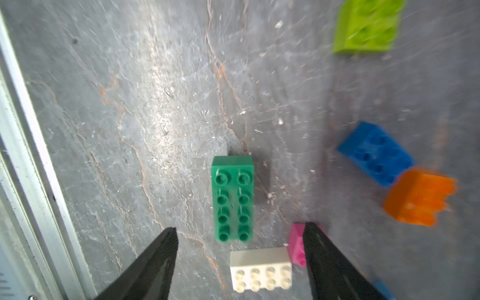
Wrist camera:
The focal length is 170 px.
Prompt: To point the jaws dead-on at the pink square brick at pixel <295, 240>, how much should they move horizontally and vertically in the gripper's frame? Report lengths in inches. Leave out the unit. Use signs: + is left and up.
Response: [-2.3, -2.7]

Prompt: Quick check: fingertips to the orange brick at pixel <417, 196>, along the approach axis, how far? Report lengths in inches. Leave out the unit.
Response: 2.2

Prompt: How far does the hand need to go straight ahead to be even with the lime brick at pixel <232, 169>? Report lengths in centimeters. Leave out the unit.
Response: 3.9

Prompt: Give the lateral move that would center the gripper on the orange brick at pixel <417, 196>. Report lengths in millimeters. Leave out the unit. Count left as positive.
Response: -165

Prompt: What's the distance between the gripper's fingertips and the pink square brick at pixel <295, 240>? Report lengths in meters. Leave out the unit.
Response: 0.103

